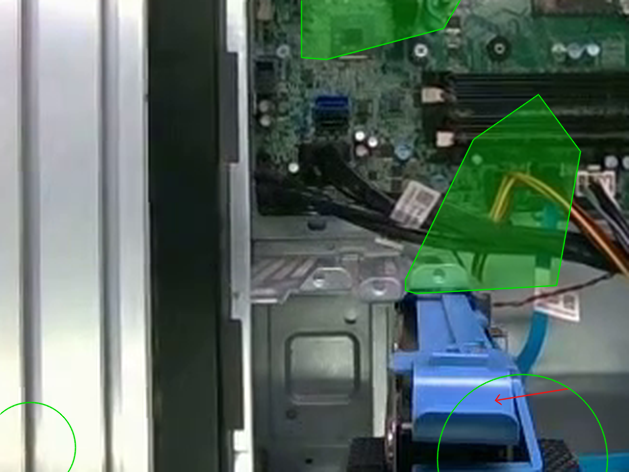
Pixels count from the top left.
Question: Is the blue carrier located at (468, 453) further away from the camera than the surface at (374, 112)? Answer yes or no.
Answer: No

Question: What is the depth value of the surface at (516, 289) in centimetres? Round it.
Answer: Around 34cm

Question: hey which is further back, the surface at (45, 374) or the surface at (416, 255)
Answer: The surface at (45, 374)

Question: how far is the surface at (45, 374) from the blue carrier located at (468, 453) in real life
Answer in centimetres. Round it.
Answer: Around 32cm

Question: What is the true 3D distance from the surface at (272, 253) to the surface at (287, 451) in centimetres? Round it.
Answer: Around 10cm

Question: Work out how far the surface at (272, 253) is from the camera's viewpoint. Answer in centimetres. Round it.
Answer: Around 38cm

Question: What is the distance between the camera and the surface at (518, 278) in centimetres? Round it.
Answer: Around 33cm

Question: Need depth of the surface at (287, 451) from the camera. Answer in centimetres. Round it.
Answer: Around 39cm

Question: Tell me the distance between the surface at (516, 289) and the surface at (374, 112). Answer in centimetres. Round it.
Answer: Around 11cm

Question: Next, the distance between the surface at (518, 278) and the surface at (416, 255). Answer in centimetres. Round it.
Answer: Around 5cm

